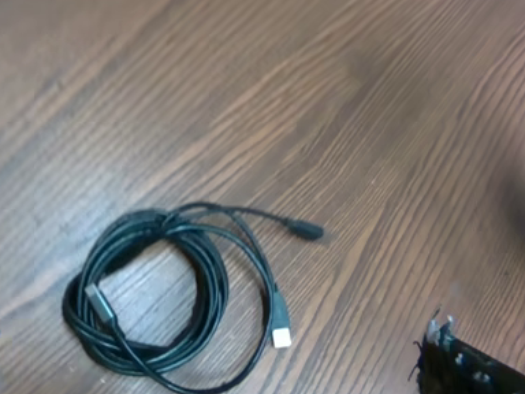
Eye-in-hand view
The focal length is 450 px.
### Give me the side offset to the small connector seen at (x=280, y=323), measured from the fingertips. A rough figure will do.
right 55 millimetres

